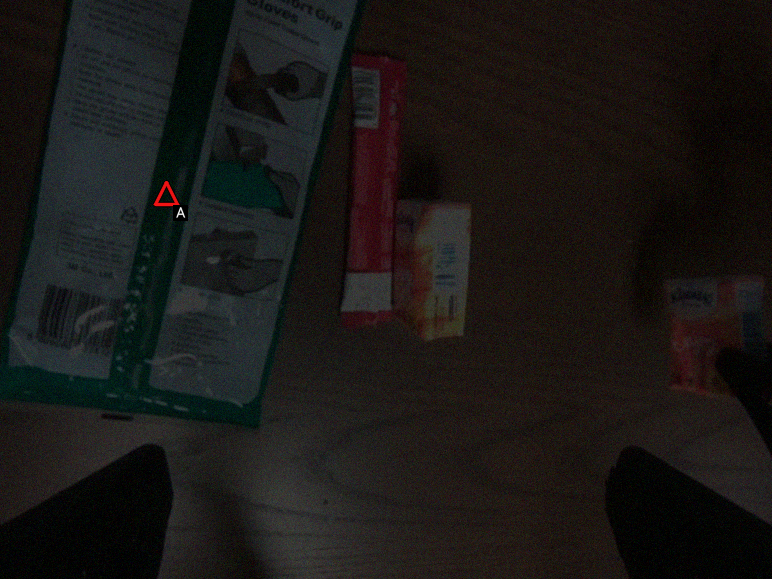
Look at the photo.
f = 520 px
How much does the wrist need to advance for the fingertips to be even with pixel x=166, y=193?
18.9 cm

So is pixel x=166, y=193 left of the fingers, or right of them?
left

